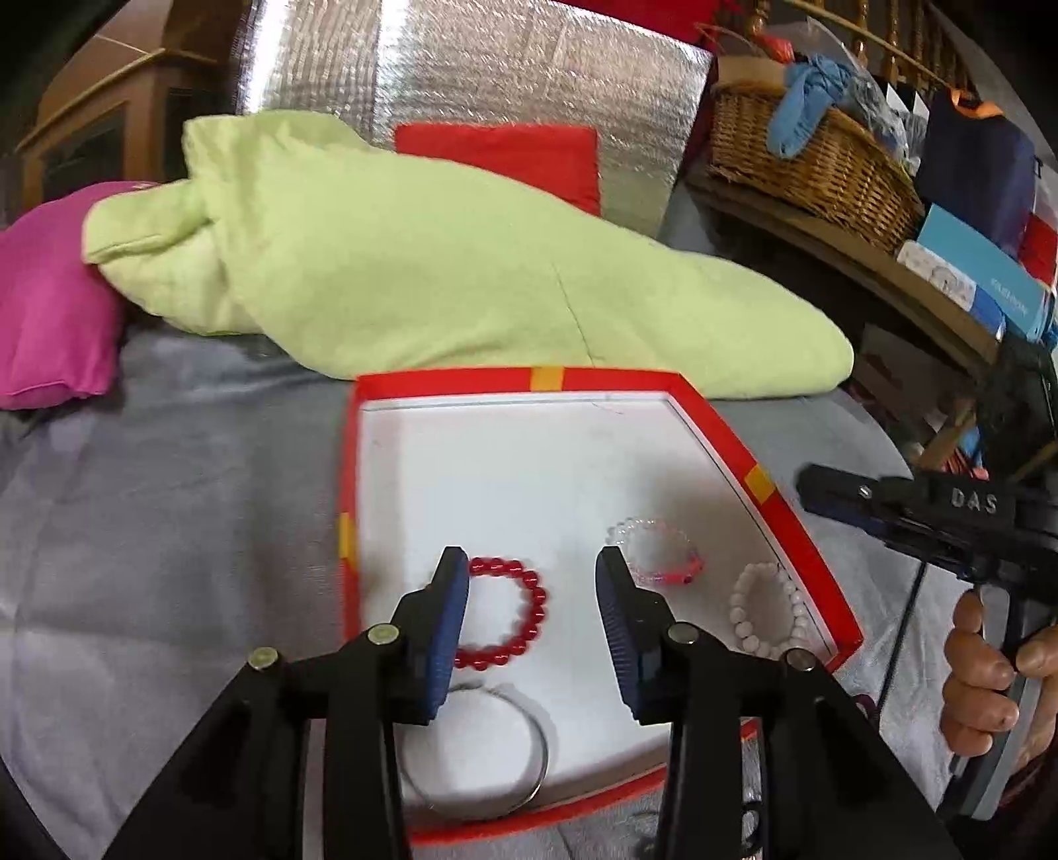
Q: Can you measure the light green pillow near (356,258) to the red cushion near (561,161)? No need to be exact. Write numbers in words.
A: sixty-four centimetres
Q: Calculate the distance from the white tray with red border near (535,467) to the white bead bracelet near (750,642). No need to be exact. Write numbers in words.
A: seventeen centimetres
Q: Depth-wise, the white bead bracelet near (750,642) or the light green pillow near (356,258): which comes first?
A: the white bead bracelet
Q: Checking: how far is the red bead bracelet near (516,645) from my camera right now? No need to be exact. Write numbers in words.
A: seventeen centimetres
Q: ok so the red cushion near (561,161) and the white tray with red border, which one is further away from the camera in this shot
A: the red cushion
